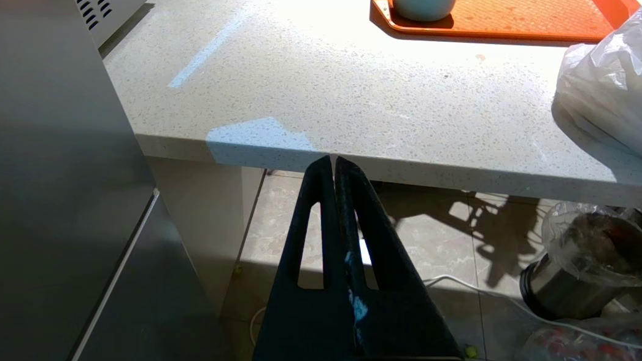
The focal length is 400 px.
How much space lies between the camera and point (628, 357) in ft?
3.466

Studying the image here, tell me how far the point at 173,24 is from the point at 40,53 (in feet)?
1.216

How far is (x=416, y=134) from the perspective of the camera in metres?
0.435

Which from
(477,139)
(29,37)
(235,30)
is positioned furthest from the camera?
(235,30)

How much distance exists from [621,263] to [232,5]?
1.084 metres

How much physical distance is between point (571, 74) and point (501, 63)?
7.6 cm

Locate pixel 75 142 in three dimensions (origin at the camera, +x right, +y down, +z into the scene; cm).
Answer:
(-20.1, -3.1, 31.6)

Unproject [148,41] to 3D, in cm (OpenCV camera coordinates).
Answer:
(-25.5, -20.5, 57.9)

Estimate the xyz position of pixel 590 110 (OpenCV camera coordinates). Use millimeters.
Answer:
(282, -74, 437)

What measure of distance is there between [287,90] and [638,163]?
369 millimetres

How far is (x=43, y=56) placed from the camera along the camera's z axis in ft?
0.908

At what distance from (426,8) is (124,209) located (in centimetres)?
48.3

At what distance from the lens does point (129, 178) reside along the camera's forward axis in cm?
39.9

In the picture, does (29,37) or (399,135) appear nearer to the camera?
(29,37)

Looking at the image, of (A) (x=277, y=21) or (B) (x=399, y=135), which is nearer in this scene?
(B) (x=399, y=135)

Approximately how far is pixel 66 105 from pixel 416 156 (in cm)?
31.7

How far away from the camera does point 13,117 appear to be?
255 mm

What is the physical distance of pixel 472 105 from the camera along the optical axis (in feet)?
1.517

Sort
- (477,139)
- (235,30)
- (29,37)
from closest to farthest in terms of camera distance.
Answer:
(29,37) → (477,139) → (235,30)

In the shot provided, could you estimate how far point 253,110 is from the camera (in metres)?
0.460

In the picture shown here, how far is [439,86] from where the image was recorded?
0.485 m

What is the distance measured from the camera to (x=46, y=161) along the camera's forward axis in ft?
0.938
